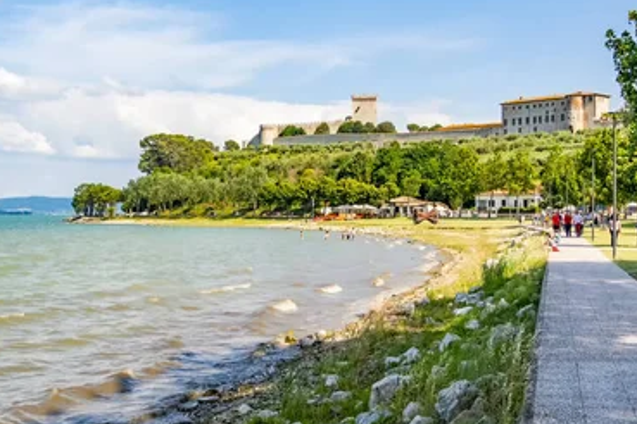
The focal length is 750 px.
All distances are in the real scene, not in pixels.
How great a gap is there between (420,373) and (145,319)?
41.8 feet

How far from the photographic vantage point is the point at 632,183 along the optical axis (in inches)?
1806

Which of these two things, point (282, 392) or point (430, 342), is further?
point (430, 342)

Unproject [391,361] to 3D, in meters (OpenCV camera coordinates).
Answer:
(1.21, 2.46, 12.49)

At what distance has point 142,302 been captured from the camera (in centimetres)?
2490

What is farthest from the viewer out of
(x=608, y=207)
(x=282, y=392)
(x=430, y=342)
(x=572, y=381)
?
(x=608, y=207)

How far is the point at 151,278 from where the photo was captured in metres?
33.0

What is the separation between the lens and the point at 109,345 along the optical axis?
17.4 m

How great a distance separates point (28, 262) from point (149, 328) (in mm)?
26452

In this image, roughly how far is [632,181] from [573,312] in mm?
36425

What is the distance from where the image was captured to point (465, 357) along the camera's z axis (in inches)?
411

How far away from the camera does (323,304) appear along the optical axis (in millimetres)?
24611

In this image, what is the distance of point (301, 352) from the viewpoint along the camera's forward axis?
1599cm

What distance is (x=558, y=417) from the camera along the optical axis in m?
6.55

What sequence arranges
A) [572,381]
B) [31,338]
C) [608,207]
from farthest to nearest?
1. [608,207]
2. [31,338]
3. [572,381]

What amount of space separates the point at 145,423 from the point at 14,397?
3.00m

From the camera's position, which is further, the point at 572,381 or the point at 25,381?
the point at 25,381

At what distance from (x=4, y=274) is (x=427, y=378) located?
3036 cm

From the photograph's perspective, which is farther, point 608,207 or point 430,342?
point 608,207

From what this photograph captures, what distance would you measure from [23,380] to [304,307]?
10.8 metres

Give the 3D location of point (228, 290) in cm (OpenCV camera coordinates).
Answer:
(-331, 290, 2820)

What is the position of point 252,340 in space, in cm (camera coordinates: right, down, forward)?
(-155, 305, 1812)

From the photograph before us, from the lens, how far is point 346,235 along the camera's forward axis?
6989 cm
